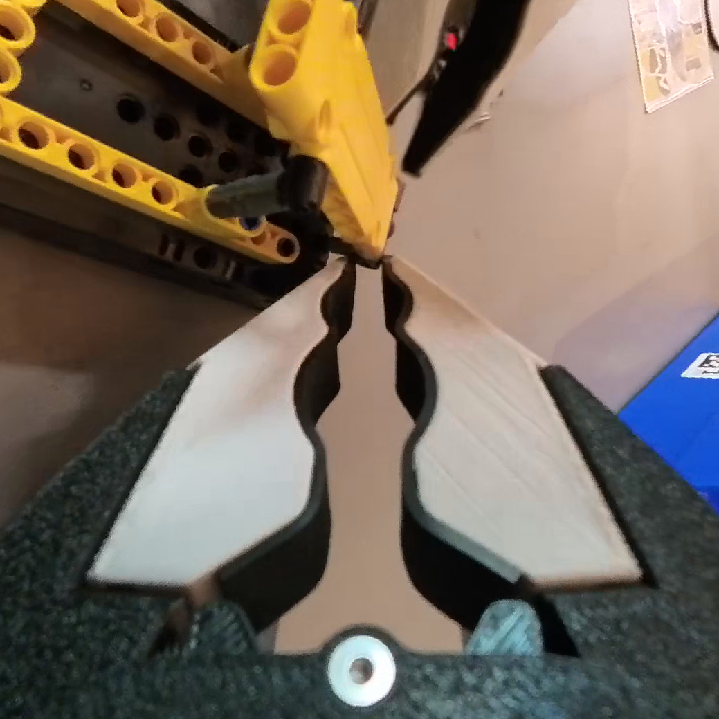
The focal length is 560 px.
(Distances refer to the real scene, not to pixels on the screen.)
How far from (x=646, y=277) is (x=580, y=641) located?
1.090 ft

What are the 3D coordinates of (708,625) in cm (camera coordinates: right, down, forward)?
(3.8, 2.8, 6.1)

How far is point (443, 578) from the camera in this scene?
76 mm

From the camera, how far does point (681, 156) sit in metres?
0.37

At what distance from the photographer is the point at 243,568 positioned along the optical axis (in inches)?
2.67

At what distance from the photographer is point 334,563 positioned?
19.5 centimetres

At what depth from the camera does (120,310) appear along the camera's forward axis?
5.65 inches

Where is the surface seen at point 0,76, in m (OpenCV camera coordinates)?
(-0.062, -0.049, 0.094)

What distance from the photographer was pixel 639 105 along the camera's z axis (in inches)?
12.75

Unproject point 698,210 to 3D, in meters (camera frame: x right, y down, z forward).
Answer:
(0.248, -0.111, 0.392)

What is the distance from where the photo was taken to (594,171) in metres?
0.29

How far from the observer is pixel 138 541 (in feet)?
0.23

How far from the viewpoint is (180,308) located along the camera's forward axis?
154 mm
